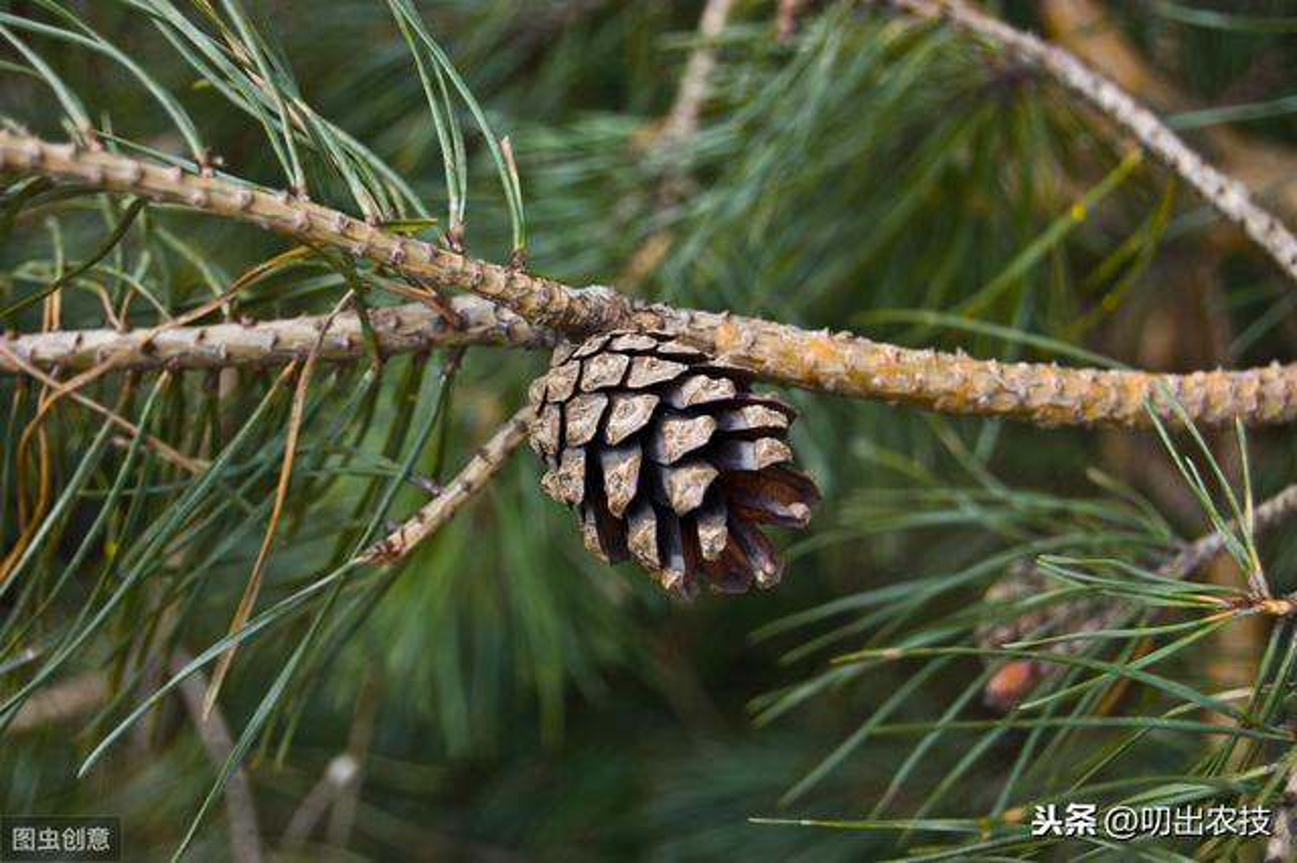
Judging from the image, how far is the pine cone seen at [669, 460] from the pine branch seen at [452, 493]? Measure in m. 0.041 meters
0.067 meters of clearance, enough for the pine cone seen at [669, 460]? Yes
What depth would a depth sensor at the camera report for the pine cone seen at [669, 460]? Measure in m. 0.289 meters
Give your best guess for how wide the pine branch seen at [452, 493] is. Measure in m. 0.004 meters
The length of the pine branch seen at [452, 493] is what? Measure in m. 0.033 meters
